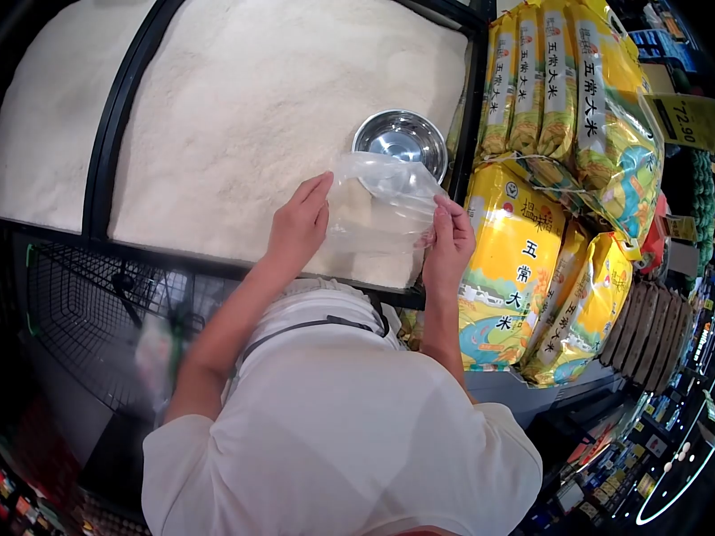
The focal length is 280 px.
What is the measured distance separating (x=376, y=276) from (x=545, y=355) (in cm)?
51.8

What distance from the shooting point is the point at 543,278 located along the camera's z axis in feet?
1.848

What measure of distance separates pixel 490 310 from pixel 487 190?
253 mm

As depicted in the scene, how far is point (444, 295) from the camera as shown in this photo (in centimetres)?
36.4

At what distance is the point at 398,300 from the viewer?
1.923ft

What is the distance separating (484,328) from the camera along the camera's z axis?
550 millimetres

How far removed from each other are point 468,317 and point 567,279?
351 mm

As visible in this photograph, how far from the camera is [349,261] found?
0.611 m

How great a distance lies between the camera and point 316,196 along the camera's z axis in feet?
1.160

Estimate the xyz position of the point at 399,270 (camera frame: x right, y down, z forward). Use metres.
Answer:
(0.102, 0.007, 0.667)

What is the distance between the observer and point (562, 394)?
2421 mm

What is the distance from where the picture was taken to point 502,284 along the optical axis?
53.2 cm

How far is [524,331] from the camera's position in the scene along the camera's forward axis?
590 mm

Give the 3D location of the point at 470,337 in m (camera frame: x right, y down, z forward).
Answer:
(0.245, 0.148, 0.547)

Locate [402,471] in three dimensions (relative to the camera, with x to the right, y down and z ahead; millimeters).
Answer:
(35, 148, 159)
